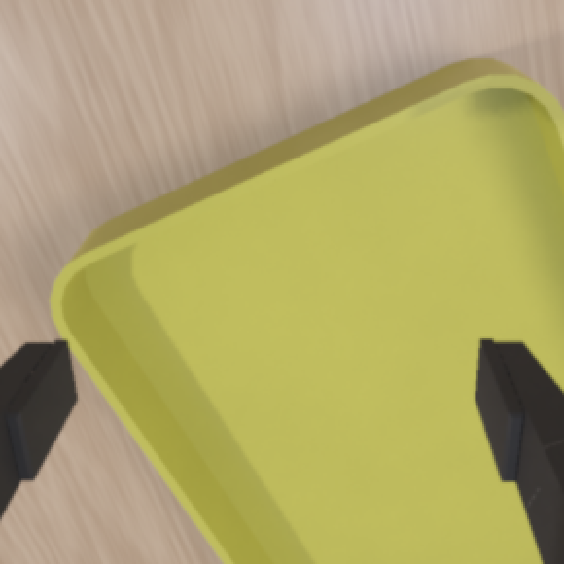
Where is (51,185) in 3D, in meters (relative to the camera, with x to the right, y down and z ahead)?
(-0.075, -0.032, 0.225)

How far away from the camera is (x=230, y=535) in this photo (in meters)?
0.271

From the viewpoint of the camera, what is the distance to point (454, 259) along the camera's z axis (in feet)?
0.748

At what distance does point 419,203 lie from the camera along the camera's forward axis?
0.219m

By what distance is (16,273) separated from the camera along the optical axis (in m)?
0.241

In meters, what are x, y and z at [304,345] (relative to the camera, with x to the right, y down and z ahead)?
(0.008, 0.022, 0.247)

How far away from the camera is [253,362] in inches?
9.88

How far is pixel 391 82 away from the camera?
0.669ft

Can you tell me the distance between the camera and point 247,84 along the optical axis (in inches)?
8.12

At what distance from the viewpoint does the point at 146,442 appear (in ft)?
0.787
